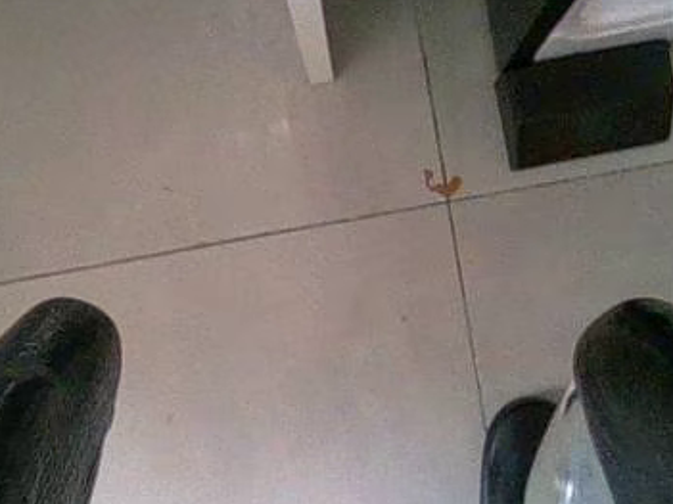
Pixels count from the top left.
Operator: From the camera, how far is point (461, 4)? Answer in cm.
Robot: 58.3 cm
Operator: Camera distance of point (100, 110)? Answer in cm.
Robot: 59.3 cm
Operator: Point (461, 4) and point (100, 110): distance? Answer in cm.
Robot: 27.9 cm
